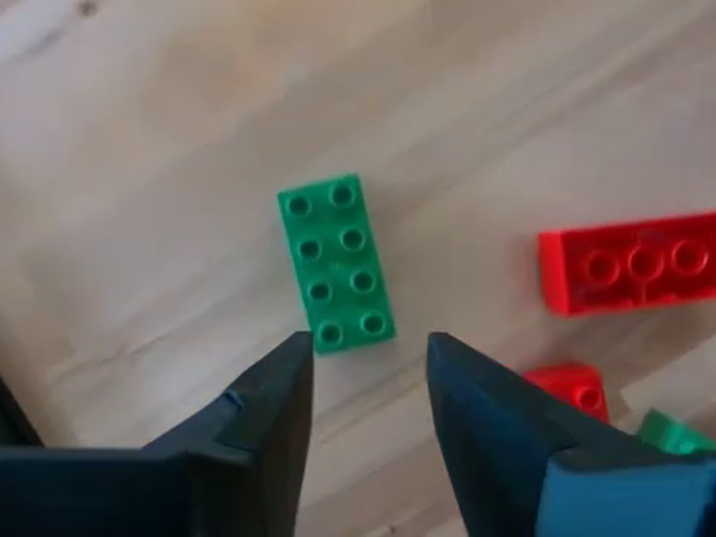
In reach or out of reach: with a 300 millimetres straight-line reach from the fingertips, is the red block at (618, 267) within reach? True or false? True
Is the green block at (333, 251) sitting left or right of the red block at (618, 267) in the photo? Left
